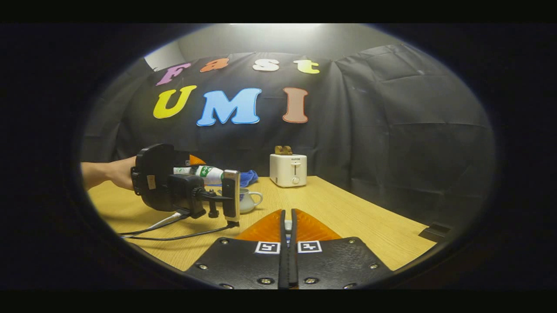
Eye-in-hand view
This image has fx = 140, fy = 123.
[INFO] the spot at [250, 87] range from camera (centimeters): 73
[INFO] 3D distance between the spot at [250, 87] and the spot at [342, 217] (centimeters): 86
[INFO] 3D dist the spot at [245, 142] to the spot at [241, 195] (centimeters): 46
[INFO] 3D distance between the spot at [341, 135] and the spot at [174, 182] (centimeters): 77
